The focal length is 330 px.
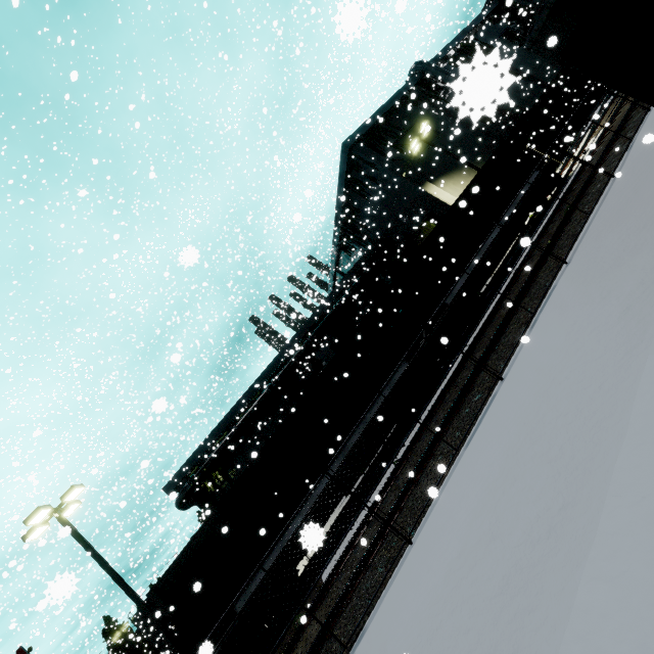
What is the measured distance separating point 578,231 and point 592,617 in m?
10.1

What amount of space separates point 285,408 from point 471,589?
26.2m

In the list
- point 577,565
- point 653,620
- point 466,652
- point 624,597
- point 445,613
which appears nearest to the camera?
point 653,620

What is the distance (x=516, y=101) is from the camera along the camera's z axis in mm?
32125

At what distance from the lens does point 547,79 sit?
108ft

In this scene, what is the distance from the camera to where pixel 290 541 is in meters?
10.8

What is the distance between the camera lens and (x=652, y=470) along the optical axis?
278 centimetres

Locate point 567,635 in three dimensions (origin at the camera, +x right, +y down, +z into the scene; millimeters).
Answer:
(1871, 2396, 2543)

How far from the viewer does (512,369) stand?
7.65 metres

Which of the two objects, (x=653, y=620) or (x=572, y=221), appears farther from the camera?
(x=572, y=221)

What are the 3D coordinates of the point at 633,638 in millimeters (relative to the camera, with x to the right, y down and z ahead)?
(2025, 2059, 2164)

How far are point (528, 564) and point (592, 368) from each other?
3.09m

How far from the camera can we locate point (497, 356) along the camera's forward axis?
8.83 m

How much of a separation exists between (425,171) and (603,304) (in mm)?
25980

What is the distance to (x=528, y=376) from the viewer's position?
658 cm

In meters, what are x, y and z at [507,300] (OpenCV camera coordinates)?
(6.58, -0.95, 11.94)

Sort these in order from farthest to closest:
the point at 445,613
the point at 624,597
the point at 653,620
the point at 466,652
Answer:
the point at 445,613, the point at 466,652, the point at 624,597, the point at 653,620

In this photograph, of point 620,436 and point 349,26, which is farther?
point 620,436

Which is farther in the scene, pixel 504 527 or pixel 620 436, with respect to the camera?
pixel 504 527

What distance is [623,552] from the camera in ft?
8.42

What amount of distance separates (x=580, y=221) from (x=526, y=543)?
10.1 meters

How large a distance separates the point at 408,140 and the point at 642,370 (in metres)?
30.9

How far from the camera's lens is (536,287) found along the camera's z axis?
9.64 meters
